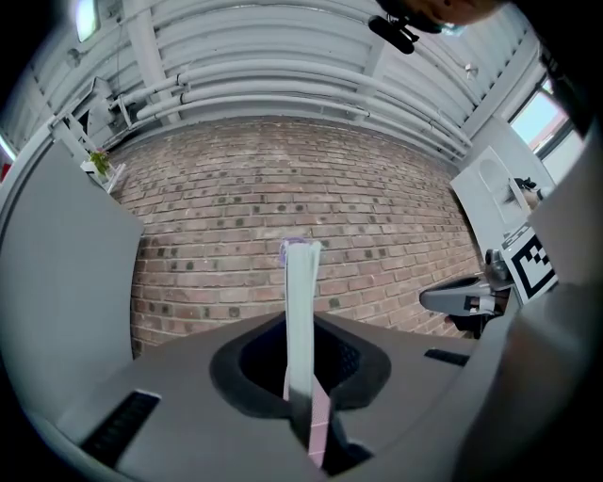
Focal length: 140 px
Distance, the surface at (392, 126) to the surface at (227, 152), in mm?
1546 millimetres.

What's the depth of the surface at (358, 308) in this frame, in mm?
505 millimetres.

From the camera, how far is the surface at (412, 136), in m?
1.129 metres.

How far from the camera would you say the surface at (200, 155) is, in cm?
68.4 centimetres.

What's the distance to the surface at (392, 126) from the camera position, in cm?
106.0 centimetres.

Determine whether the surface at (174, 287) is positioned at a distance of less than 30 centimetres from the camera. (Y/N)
N.

